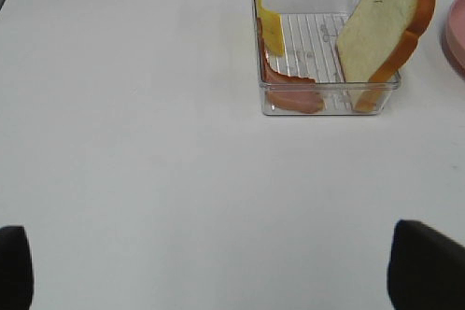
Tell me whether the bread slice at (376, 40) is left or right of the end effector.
right

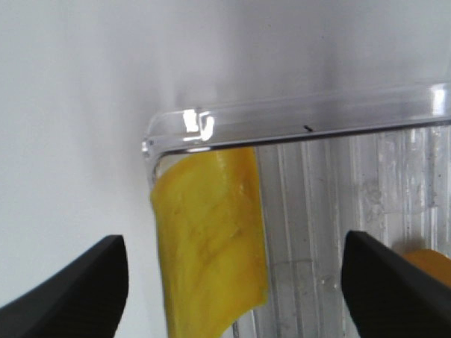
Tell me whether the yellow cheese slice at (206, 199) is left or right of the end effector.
left

